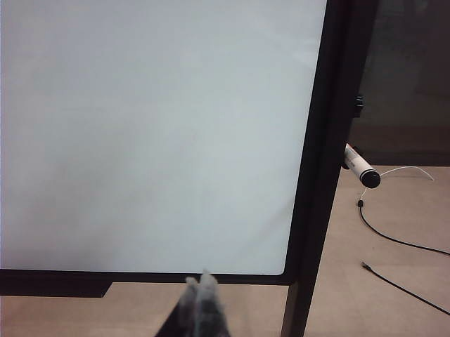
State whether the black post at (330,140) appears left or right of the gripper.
right
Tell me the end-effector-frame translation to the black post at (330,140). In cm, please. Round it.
right: 10 cm, down: 5 cm, forward: 21 cm
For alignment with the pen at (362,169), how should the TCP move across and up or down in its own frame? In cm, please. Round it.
right: 12 cm, down: 6 cm
